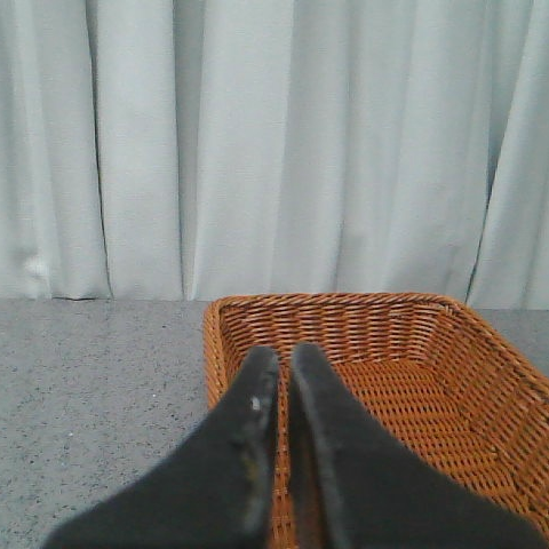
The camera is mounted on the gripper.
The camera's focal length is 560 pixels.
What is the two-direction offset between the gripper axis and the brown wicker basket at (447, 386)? right 0.146 meters, then down 0.205 meters
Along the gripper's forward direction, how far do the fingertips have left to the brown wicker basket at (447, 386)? 0.314 meters
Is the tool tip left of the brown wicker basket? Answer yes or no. yes
